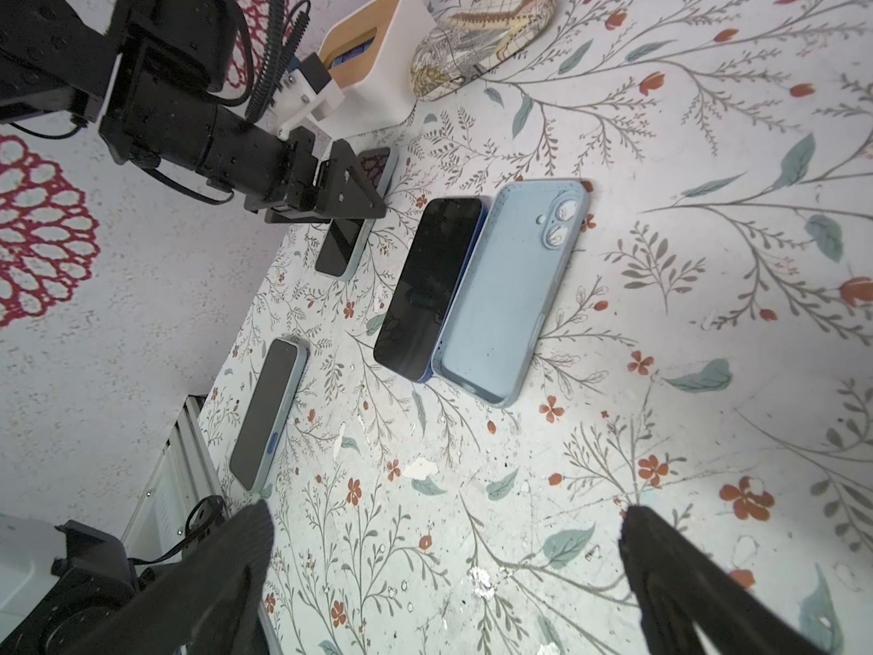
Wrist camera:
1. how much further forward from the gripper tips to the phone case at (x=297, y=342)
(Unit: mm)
about 305 millimetres
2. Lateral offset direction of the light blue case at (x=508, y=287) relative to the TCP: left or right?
right
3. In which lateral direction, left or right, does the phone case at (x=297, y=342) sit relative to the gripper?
left
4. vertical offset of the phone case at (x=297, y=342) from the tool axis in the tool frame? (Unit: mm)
down by 125 millimetres
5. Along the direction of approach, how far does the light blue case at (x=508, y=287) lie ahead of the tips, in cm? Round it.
about 18 centimetres
